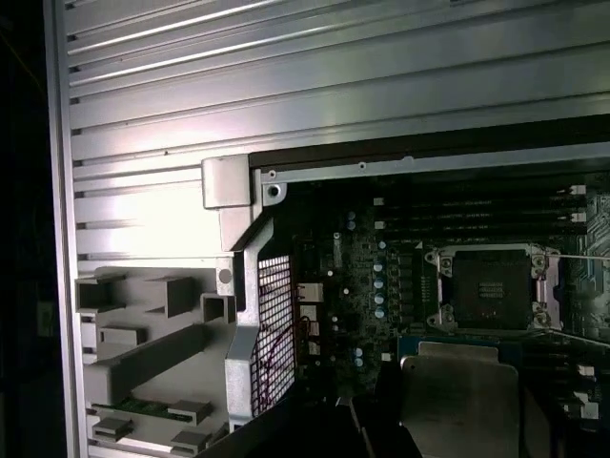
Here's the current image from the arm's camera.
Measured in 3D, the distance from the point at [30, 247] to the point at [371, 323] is 1732 mm.
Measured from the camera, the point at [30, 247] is 1572 mm away.
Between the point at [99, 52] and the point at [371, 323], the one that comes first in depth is the point at [371, 323].
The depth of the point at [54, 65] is 450 mm.
